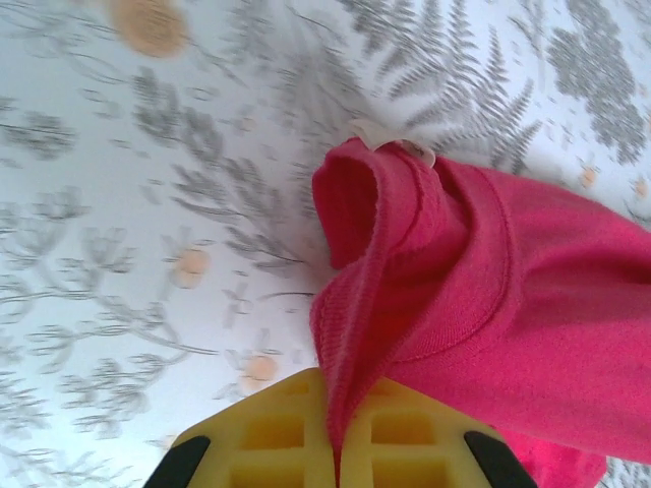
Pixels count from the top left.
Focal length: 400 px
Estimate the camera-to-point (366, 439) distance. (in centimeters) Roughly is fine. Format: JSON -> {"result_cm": 6}
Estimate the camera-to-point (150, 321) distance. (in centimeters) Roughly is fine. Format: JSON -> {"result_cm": 17}
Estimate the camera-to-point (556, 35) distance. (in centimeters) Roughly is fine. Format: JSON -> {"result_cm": 27}
